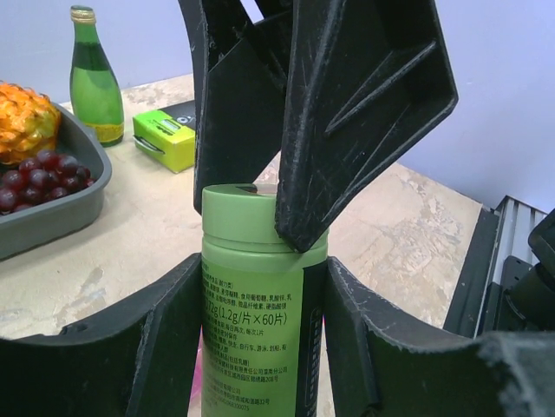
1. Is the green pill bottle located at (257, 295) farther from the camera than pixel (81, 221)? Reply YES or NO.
NO.
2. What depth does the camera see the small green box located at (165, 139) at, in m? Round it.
Close to 0.48 m.
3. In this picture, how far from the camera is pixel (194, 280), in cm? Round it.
13 cm or so.
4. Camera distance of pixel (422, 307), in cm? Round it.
Somewhere near 41 cm.
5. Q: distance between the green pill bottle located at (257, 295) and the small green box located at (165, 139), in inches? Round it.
Just about 17 in.
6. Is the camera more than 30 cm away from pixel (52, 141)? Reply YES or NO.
YES.
